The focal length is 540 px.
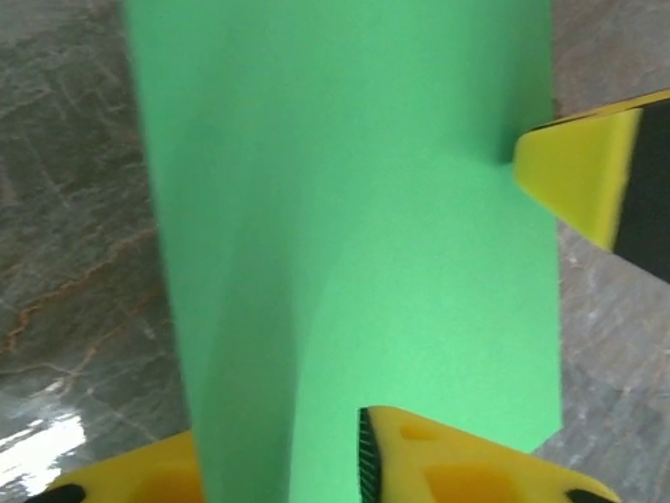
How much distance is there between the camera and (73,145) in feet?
0.326

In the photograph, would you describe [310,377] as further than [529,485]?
Yes

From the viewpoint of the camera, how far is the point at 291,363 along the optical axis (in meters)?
0.139

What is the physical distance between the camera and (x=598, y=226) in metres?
0.136

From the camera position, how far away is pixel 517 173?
163mm

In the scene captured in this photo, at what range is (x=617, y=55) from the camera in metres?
0.195

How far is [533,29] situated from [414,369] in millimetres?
111

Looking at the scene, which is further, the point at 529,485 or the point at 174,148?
the point at 174,148

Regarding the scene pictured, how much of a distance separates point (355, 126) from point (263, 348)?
60 millimetres

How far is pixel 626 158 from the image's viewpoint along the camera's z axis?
12.9 centimetres

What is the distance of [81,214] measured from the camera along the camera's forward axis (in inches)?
4.05

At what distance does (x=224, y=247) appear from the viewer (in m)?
0.121

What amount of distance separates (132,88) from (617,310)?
8.47 inches

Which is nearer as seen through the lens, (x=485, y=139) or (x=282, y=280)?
(x=282, y=280)

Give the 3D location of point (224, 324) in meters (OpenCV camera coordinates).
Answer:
(-0.026, 0.017, 0.125)

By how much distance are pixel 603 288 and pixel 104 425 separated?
194 millimetres

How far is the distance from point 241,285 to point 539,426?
0.487 feet

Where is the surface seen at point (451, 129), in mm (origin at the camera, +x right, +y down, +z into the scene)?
(33, -35, 153)

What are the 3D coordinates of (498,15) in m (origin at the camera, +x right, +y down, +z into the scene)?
(0.047, -0.068, 0.155)

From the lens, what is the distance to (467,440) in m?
0.077

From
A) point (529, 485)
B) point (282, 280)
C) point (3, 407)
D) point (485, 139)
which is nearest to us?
point (529, 485)

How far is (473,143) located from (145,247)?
0.098m

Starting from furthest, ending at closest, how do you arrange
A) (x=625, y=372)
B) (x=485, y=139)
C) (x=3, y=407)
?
(x=625, y=372) > (x=485, y=139) > (x=3, y=407)
